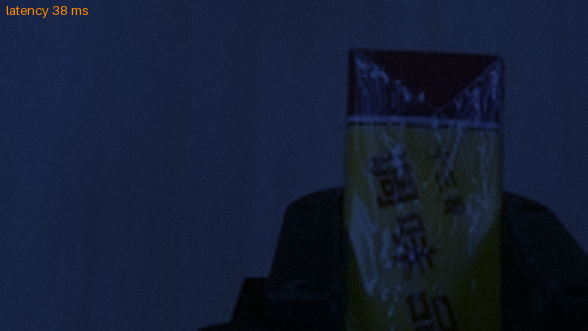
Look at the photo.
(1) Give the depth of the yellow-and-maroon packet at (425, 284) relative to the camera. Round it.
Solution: From the viewpoint of this photo, the yellow-and-maroon packet at (425, 284) is 9 centimetres away.
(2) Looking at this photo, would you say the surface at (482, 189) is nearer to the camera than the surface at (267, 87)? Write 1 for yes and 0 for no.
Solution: 1
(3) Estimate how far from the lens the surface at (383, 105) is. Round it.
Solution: The surface at (383, 105) is at a depth of 9 centimetres.
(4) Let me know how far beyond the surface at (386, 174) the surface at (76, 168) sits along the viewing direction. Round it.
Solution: The surface at (76, 168) is more remote from the camera than the surface at (386, 174) by 20 centimetres.
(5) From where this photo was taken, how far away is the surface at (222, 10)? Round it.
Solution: The range from the camera to the surface at (222, 10) is 31 centimetres.
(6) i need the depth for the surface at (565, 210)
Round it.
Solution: In this image, the depth of the surface at (565, 210) is roughly 30 centimetres.
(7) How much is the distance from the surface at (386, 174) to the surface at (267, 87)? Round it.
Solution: The surface at (386, 174) and the surface at (267, 87) sit about 22 centimetres from each other.
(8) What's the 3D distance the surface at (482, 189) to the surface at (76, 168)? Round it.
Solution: Straight-line distance, the surface at (482, 189) to the surface at (76, 168): 23 centimetres.
